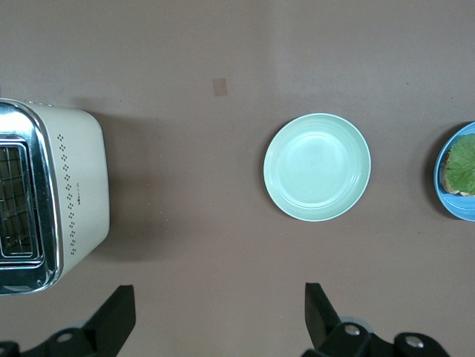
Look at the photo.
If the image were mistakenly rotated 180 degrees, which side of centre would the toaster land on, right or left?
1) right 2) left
1
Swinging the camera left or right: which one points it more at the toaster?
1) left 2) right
1
